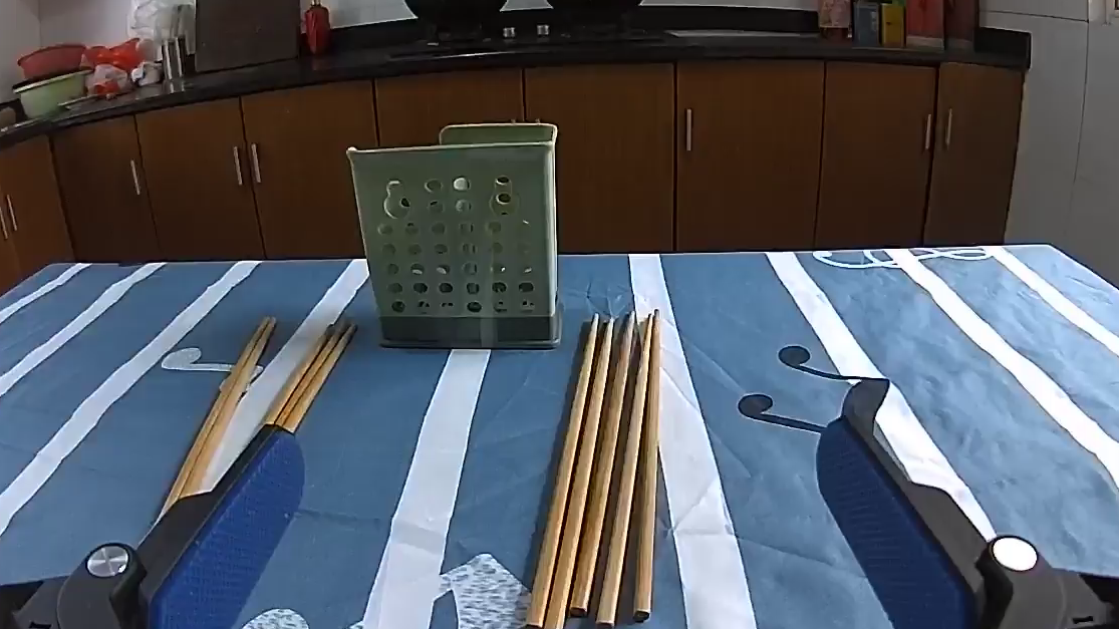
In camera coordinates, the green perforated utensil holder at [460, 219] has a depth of 0.397 m.
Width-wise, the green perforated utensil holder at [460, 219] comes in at 0.130 m.
